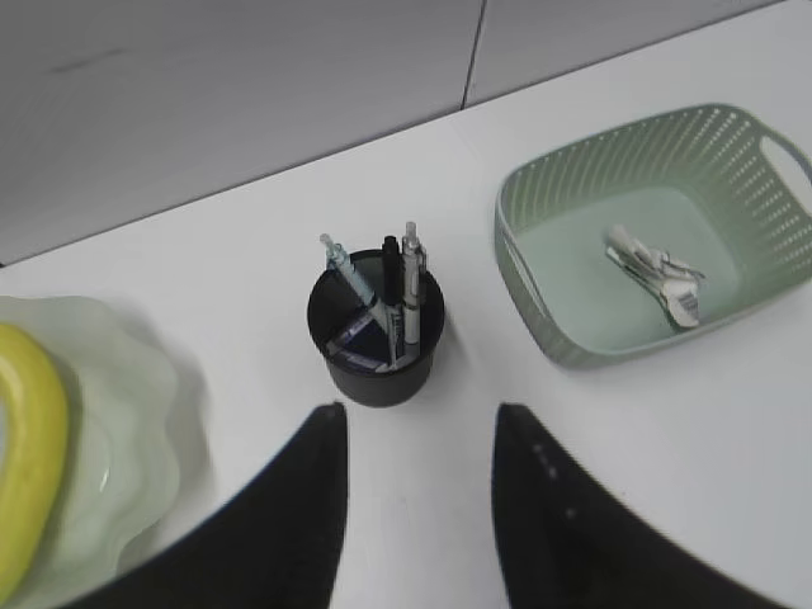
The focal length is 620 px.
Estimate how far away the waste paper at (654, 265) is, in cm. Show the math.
Physical span ≈ 8.9 cm
Opposite edges: (619, 225), (699, 315)
Apparent span = √((699 − 619)² + (315 − 225)²) = 120 px
Distance = focal length × physical span ÷ apparent span = 620 × 8.9 ÷ 120 = 46.0 cm
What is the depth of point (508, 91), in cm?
56.2
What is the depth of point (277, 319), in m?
0.475
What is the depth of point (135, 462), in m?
0.431
